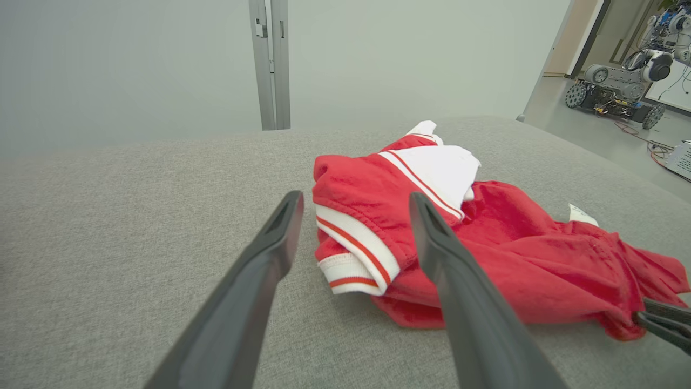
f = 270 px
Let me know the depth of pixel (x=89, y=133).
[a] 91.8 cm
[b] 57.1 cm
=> b
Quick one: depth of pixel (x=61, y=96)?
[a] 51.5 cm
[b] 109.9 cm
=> a
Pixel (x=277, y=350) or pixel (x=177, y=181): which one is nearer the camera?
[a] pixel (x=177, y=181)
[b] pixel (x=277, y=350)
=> b
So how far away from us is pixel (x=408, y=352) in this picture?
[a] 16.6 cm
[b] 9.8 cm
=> a
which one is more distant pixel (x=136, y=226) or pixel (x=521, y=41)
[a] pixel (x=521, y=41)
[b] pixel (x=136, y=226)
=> a
